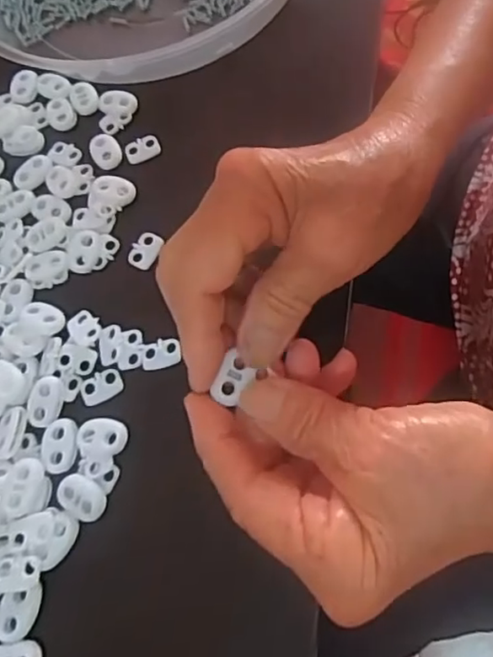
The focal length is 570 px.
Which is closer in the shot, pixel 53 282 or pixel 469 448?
pixel 469 448

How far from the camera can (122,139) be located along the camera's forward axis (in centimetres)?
32.9

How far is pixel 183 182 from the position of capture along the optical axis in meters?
0.323

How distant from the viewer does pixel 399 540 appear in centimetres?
18.9

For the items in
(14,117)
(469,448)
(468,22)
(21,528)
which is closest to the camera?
(469,448)

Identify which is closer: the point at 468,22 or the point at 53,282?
the point at 468,22

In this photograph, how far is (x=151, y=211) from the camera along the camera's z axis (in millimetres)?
318

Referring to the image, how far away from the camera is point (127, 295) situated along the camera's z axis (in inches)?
12.19

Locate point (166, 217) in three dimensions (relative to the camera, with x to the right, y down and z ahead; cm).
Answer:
(-4.2, -6.5, 31.8)

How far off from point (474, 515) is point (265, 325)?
0.096 meters

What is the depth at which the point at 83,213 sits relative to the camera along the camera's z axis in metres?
0.321

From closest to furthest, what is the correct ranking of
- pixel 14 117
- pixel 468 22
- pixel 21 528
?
pixel 468 22 → pixel 21 528 → pixel 14 117

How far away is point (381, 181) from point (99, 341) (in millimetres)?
168

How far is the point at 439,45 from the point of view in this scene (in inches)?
9.10

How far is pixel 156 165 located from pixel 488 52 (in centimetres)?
19.1

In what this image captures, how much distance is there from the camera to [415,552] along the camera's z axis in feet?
0.621

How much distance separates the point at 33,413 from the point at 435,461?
19.3cm

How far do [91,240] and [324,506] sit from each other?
0.188 metres

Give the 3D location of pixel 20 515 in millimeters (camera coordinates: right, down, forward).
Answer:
(-90, 70, 288)

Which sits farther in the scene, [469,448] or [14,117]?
[14,117]

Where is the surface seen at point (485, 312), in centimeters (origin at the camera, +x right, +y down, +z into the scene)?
(15.6, -1.3, 35.3)

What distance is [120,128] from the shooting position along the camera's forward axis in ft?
1.088

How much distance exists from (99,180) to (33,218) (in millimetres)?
40
